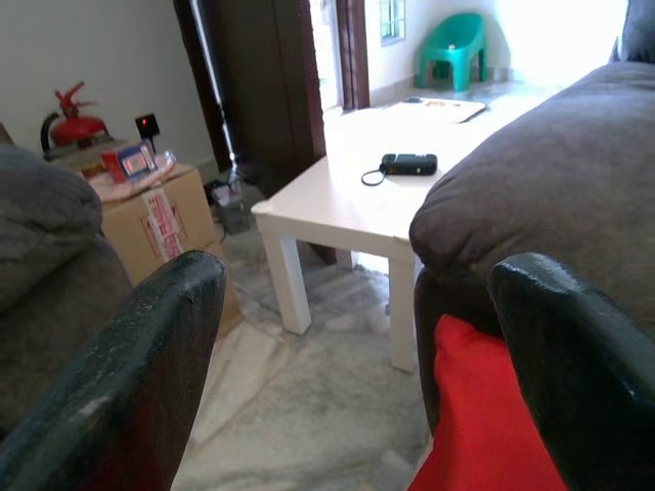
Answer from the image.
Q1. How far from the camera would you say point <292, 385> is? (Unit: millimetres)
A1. 904

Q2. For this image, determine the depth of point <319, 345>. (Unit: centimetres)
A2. 99

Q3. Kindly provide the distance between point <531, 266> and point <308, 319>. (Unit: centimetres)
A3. 96

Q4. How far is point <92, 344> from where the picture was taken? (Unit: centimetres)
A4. 6

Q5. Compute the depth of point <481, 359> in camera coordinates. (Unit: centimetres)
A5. 34

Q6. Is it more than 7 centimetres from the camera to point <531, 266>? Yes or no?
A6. yes

